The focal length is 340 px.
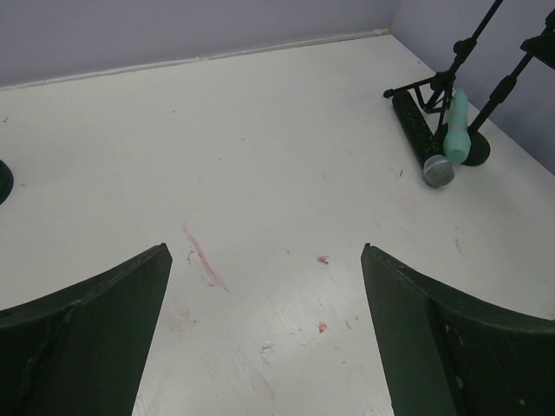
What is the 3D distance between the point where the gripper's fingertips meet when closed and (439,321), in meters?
0.083

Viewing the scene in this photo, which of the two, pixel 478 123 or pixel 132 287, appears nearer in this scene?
pixel 132 287

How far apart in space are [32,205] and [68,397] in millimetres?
443

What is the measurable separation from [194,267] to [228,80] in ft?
1.295

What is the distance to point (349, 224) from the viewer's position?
514mm

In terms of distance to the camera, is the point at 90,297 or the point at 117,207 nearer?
the point at 90,297

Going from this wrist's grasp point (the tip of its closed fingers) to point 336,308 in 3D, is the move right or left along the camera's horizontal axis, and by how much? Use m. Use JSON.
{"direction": "right", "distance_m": 0.078}

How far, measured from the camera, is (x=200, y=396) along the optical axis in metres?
0.349

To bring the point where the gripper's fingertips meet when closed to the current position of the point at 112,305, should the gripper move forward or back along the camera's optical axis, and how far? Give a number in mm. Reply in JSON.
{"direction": "back", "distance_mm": 50}

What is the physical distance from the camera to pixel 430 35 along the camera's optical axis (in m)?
0.843

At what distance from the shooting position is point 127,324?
10.9 centimetres

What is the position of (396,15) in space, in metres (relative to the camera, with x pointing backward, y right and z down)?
(-0.897, 0.312, -0.526)

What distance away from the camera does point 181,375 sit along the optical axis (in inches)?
14.02

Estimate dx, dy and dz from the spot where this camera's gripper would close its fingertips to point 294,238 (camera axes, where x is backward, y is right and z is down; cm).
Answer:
(-33.0, 2.7, 1.9)

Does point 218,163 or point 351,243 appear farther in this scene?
point 218,163

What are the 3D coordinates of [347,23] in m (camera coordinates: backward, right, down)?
(-0.834, 0.167, -0.467)

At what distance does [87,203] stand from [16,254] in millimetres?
97

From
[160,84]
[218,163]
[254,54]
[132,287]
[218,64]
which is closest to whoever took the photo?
[132,287]

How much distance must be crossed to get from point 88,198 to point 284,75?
44.6cm

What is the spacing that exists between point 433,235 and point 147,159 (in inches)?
17.93

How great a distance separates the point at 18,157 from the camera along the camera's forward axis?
464 millimetres

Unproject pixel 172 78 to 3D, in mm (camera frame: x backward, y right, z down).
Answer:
(-623, -199, -247)

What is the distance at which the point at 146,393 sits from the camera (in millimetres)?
341

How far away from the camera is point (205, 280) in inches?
16.53

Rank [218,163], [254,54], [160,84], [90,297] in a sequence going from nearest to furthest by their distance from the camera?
[90,297]
[218,163]
[160,84]
[254,54]

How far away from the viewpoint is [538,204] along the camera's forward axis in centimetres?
62.7

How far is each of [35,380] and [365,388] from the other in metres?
0.388
